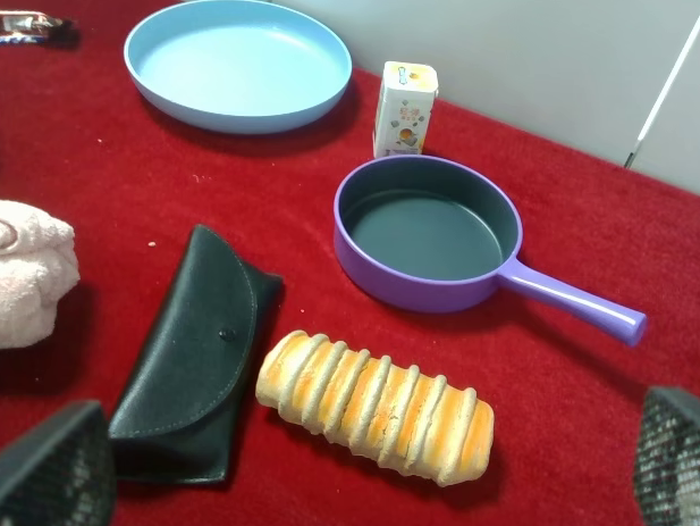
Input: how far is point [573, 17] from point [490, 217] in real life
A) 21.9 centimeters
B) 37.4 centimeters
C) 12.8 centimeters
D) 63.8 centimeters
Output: A
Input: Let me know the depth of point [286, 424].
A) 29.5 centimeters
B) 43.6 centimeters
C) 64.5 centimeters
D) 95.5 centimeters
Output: B
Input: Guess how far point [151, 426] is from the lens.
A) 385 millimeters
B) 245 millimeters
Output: A
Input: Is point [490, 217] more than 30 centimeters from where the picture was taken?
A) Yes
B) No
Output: A
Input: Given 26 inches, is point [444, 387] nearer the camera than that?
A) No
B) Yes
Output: B
